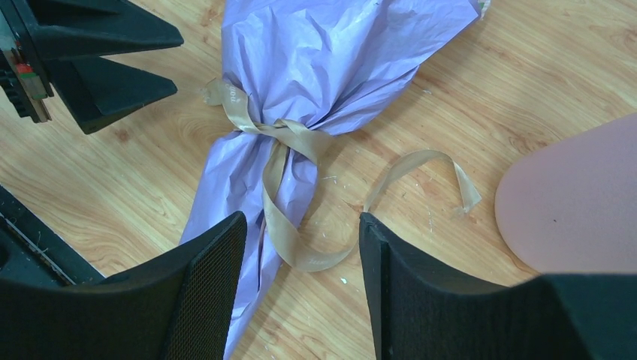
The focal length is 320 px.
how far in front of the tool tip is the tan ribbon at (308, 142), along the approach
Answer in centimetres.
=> 12.7 centimetres
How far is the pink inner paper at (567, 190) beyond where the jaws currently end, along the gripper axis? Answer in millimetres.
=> 57 millimetres
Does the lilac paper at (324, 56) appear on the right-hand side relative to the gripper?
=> Yes
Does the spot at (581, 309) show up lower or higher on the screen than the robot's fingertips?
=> Lower
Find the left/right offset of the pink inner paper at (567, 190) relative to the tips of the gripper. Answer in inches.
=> Right: 7.2 inches
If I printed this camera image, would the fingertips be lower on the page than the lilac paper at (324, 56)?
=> Yes
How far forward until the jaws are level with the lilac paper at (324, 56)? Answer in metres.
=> 0.172 metres
